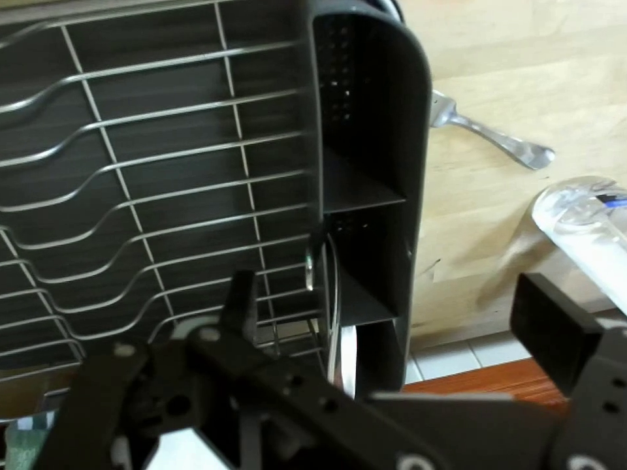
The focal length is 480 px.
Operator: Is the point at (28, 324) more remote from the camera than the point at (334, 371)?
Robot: Yes
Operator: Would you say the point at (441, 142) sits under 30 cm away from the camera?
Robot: No
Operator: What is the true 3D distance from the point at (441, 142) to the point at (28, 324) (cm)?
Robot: The actual distance between the point at (441, 142) and the point at (28, 324) is close to 38 cm.
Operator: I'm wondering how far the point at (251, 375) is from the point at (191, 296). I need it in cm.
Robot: The direct distance between the point at (191, 296) and the point at (251, 375) works out to 32 cm.
